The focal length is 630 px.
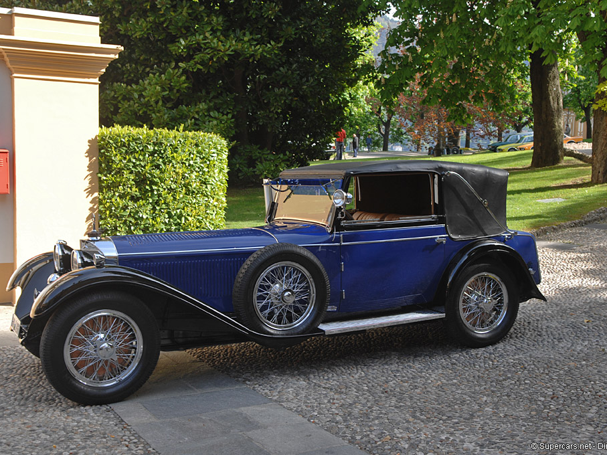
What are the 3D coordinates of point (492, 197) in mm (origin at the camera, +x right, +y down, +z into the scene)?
(1867, -294, 6216)

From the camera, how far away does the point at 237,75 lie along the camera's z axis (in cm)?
1603

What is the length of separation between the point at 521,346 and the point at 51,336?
4.08 metres

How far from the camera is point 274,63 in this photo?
14.9 meters

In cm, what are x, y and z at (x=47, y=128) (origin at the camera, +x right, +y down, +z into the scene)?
(-299, -116, 743)

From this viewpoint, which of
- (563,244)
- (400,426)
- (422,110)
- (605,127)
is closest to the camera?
(400,426)

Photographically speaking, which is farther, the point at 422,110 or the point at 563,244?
the point at 422,110

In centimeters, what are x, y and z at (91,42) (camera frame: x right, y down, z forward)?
(-255, -222, 762)

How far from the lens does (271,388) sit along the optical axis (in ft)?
16.1

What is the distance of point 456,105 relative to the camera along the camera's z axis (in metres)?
18.9

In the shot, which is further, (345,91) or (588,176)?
(345,91)

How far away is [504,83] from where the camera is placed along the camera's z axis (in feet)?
64.7

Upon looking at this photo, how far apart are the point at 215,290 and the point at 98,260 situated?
3.05ft

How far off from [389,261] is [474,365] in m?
1.14

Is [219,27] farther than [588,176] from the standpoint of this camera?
No

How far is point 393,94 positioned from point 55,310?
582 inches

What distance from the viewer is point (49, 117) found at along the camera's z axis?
7.44 metres

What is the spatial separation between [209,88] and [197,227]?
768 centimetres

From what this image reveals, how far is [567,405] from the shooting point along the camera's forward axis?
4.45 meters

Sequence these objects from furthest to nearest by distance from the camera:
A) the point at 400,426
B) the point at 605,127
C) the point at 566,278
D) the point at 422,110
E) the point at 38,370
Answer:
the point at 422,110 > the point at 605,127 > the point at 566,278 > the point at 38,370 > the point at 400,426

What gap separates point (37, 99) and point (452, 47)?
1148 centimetres

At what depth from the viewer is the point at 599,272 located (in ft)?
29.7

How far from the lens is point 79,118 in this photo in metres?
7.64
